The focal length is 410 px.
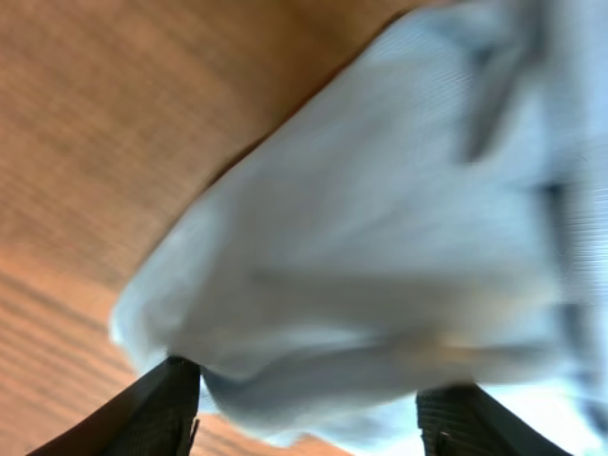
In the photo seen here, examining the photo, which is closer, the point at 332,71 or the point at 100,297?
the point at 332,71

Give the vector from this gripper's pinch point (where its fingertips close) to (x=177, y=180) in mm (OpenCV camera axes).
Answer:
(-31, -45, 4)

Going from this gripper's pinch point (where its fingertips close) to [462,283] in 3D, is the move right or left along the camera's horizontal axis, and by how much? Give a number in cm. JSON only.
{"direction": "right", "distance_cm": 3.1}

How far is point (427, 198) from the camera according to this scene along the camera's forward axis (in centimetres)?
7.7

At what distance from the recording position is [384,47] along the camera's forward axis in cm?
8.1

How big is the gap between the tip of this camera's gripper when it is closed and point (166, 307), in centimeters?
3.8

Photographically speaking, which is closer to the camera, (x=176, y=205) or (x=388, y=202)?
(x=388, y=202)

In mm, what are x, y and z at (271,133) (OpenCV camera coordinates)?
(-7, -21, 93)

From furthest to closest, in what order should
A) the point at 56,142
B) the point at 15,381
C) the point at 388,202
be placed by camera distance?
1. the point at 15,381
2. the point at 56,142
3. the point at 388,202

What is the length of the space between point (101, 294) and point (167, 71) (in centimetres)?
6.5

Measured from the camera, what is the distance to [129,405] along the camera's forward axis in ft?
0.219

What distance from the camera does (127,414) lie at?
0.064m

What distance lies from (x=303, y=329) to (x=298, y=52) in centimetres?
6.0

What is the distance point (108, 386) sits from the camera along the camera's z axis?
0.430ft

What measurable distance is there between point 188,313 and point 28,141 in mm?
57

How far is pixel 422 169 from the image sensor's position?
0.249 feet

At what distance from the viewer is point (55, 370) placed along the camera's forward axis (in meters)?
0.131

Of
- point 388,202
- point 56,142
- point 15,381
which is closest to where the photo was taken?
point 388,202

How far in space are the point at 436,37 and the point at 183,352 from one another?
0.295ft

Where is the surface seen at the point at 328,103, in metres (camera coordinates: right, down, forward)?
(0.005, -0.026, 0.085)

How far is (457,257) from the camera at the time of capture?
0.080 metres

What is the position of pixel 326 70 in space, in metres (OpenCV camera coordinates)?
(0.005, -0.033, 0.085)

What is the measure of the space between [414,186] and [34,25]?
3.46 inches

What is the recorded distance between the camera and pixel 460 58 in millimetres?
73

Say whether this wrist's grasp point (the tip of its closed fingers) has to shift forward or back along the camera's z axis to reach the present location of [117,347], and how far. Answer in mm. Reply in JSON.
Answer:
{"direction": "forward", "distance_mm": 29}

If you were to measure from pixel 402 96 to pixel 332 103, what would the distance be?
0.014m

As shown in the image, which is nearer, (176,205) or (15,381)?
(176,205)
